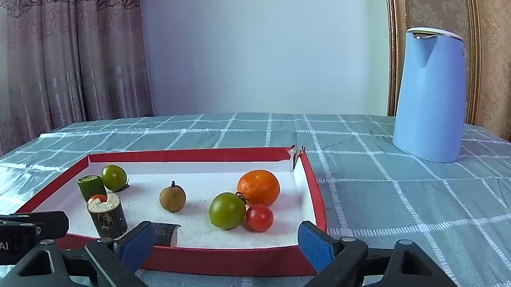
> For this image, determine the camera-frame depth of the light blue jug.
Estimated at 33.8 centimetres.
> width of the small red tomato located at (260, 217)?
2.6 centimetres
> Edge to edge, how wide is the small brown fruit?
Best guess: 2.9 centimetres.
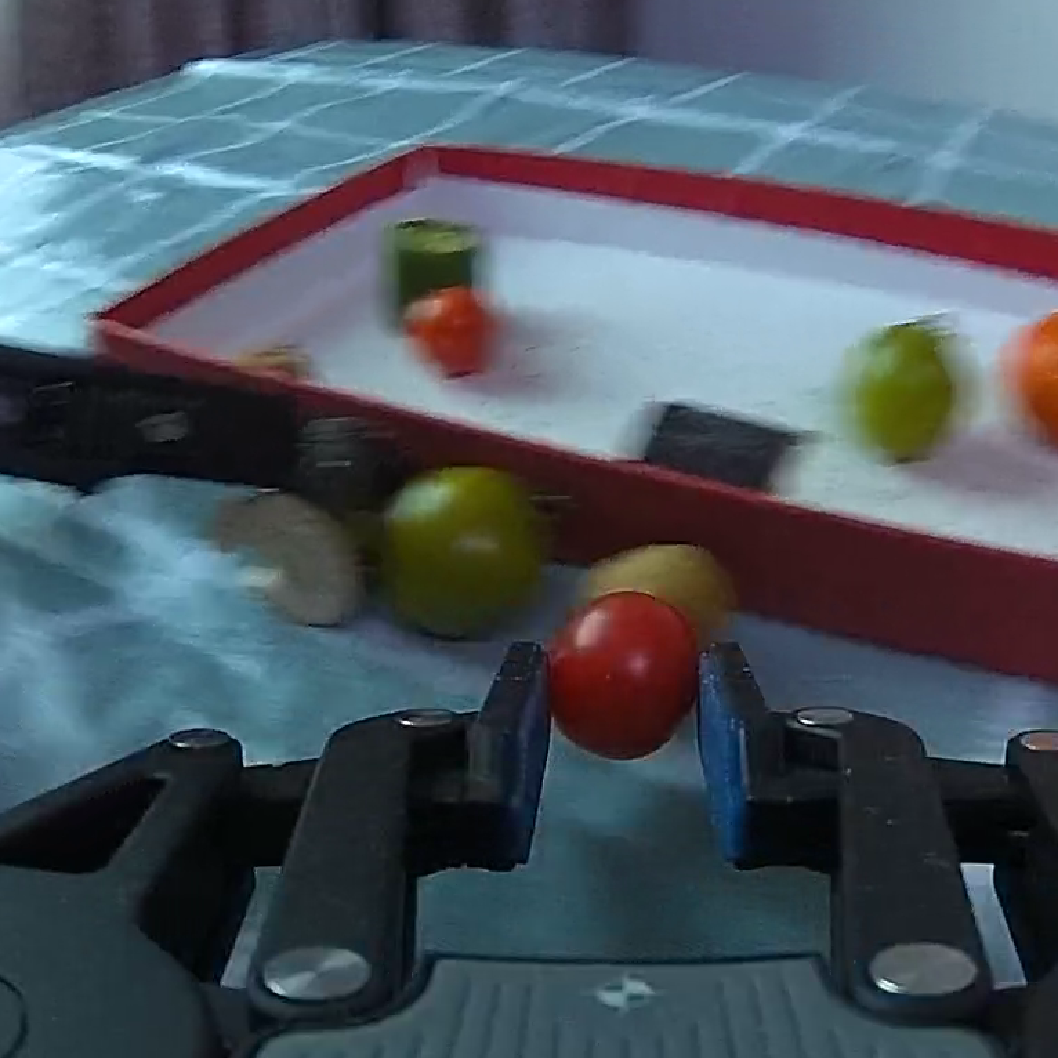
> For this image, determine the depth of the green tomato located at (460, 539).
Estimated at 19.8 centimetres.
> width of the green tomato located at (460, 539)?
3.3 centimetres
